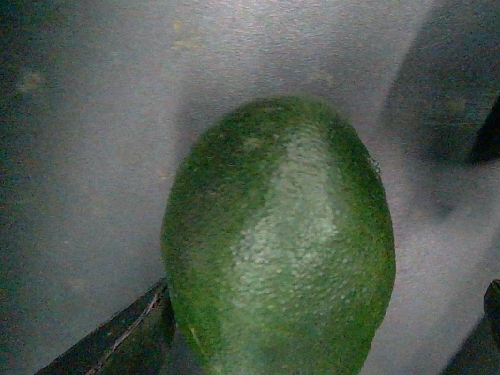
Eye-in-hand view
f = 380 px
Query: Please state the horizontal and vertical adjustment that aligns the gripper's axis with the avocado near <278, 236>.
Result: left: 1.2 cm / up: 2.9 cm
Query: how far away is the avocado near <278, 236> from the camera in this shot
Result: 7.1 cm
